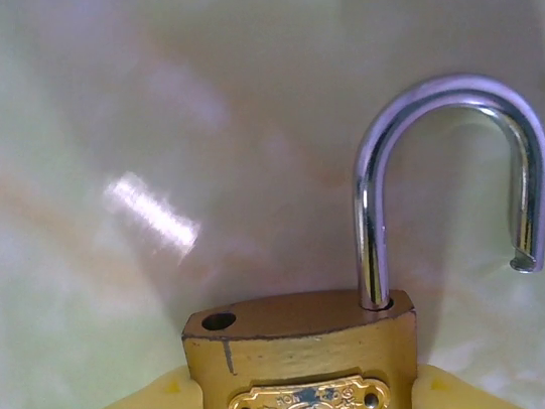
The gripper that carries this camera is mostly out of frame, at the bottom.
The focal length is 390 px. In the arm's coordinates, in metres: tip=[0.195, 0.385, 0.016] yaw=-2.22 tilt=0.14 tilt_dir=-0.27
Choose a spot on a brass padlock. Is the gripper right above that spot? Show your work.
Brass padlock: at (308, 367)
Going straight down, the gripper lands at: (308, 391)
Gap right in the image ≈ 0.001 m
Gap up in the image ≈ 0.017 m
Image right, in the arm's axes = (cos(yaw), sin(yaw)) = (cos(-2.22), sin(-2.22)) = (-0.605, -0.797)
Image up, in the arm's axes = (-sin(yaw), cos(yaw)) = (0.797, -0.605)
Move = gap right × image right + gap up × image up = 0.001 × (-0.605, -0.797) + 0.017 × (0.797, -0.605) = (0.013, -0.011) m
Goal = tip + move = (0.195, 0.385) + (0.013, -0.011) = (0.208, 0.374) m
Length of the move = √(0.013² + (-0.011)²) = 0.017 m
Lined up (within 0.02 m)? 0.017 < 0.02, so yes
